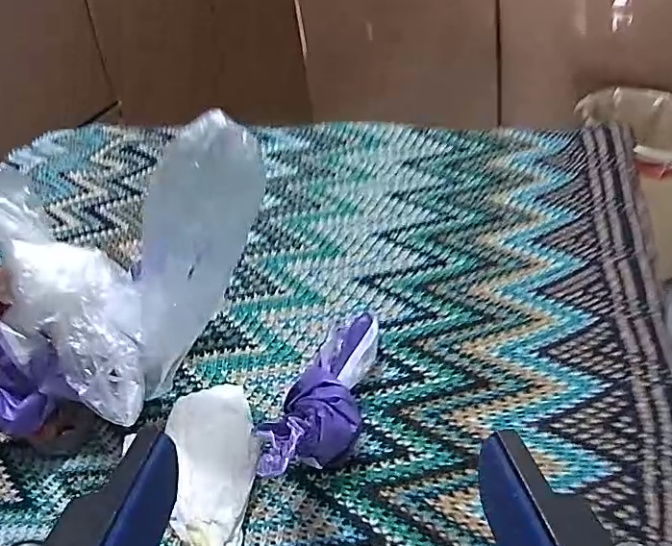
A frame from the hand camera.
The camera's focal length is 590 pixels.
1. Depth to the spot at 316,249, please. I need it in millimeters.
365 millimeters
2. Compute the norm of the vector from the spot at 236,486 to the spot at 451,309. I need it in millimeters.
147 millimeters
3. Which of the spot at 133,184 or the spot at 414,103 is the shorter distance from the camera?
the spot at 133,184
4. The spot at 231,32 — depth? I need it in millimeters.
1032 millimeters
5. Give the depth of the spot at 236,486 relative to the camera. I need it in millimeters.
227 millimeters
6. How far from the camera would you say the spot at 451,309 is? I need it in millimeters.
308 millimeters
